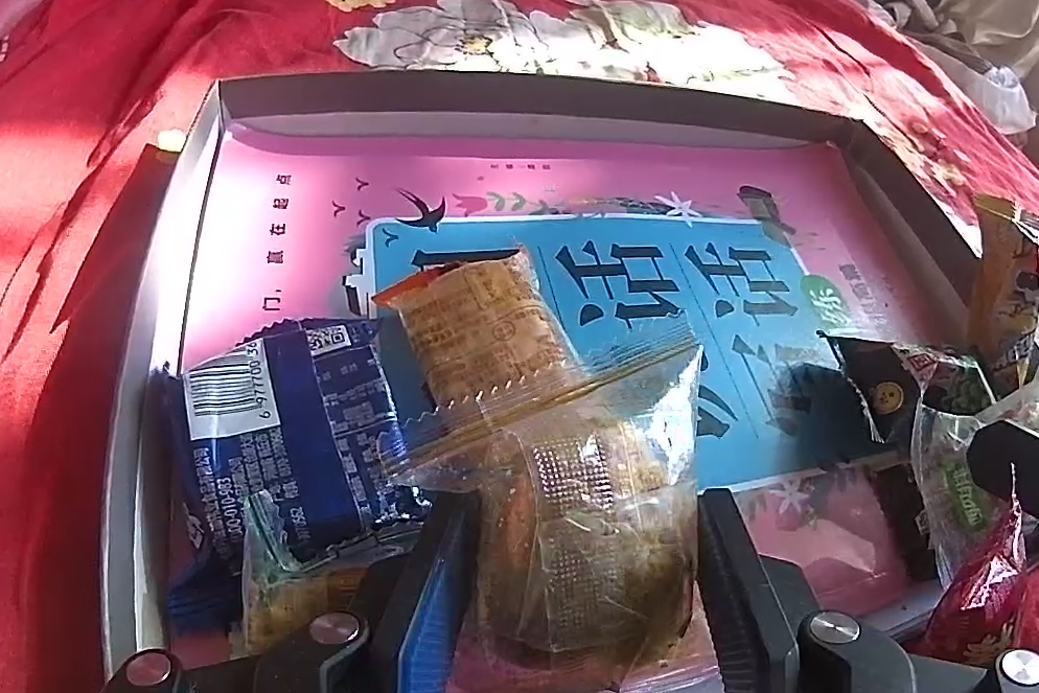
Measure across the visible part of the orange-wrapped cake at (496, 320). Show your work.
Physical size ≈ 3.7 cm
Edge pixels: (411, 344), (547, 307)
Size in the image = sqrt((547 - 411)^2 + (344 - 307)^2) = 141 px
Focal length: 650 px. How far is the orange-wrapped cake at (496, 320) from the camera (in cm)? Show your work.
Depth = focal length * physical size / size in the image = 650 * 3.7 / 141 = 17.1 cm
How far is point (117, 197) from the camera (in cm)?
17.6
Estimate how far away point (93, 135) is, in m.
0.200
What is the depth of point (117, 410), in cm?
11.5
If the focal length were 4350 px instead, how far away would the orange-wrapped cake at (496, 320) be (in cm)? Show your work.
Depth = focal length * physical size / size in the image = 4350 * 3.7 / 141 = 114.1 cm
